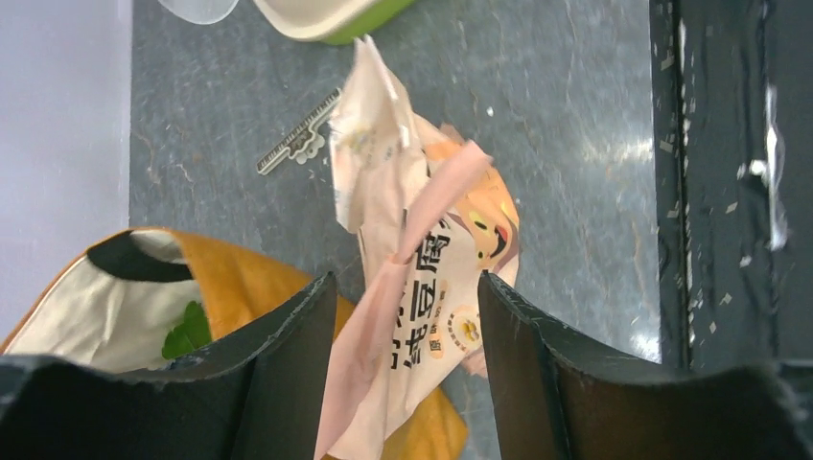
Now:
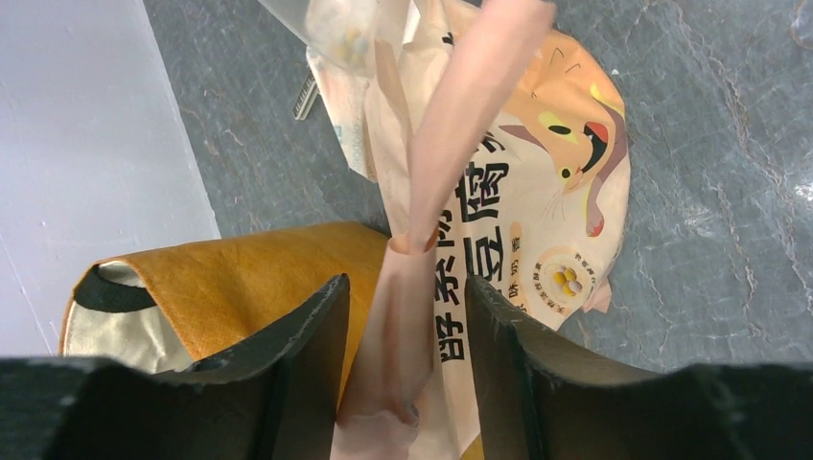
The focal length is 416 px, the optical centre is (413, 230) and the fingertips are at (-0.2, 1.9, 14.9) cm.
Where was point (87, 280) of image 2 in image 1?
[113, 241]
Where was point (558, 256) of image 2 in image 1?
[465, 312]
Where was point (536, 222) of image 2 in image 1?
[457, 284]
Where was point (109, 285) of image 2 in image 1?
[133, 250]
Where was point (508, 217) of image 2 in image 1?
[442, 275]
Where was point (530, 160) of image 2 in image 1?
[462, 239]
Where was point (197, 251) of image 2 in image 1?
[216, 243]
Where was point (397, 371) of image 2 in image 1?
[369, 342]
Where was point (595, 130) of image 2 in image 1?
[501, 232]
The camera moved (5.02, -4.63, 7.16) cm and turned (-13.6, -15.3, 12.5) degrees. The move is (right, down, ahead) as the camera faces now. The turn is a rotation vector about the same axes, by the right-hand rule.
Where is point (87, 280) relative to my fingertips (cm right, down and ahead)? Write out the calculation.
Match in image 1: (113, 241)
Lens distortion: small
Without the rotation = (113, 241) rotated by (13.6, 15.3, -12.5) degrees = (254, 192)
Shift in x = 254 - 87 = 167 px
Pixels from centre = 254 - 413 = -159 px
Depth = (focal length · move right - pixels from centre · move ahead) / shift = (416 · 5.02 - (-159) · 7.16) / 167 = (2088.32 - (-1138.44)) / 167 = 3226.76 / 167 = 19.3 cm
Right of the camera ≈ -15.3 cm
Down from the camera ≈ 2.3 cm
From the fingertips = (right, down, depth) - fingertips = (-15.3, 2.3, 19.3) - (-0.2, 1.9, 14.9) = (-15.1, 0.4, 4.4) cm
Between the fingers? no
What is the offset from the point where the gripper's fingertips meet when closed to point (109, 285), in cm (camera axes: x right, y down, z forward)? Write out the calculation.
Match in image 1: (133, 250)
Lens distortion: small
Without the rotation = (133, 250) rotated by (13.6, 15.3, -12.5) degrees = (271, 196)
Shift in x = 271 - 109 = 162 px
Pixels from centre = 271 - 413 = -142 px
Depth = (focal length · move right - pixels from centre · move ahead) / shift = (416 · 5.02 - (-142) · 7.16) / 162 = (2088.32 - (-1016.72)) / 162 = 3105.04 / 162 = 19.2 cm
Right of the camera ≈ -14.2 cm
Down from the camera ≈ 2.5 cm
From the fingertips = (right, down, depth) - fingertips = (-14.2, 2.5, 19.2) - (-0.2, 1.9, 14.9) = (-14.0, 0.6, 4.3) cm
Between the fingers? no
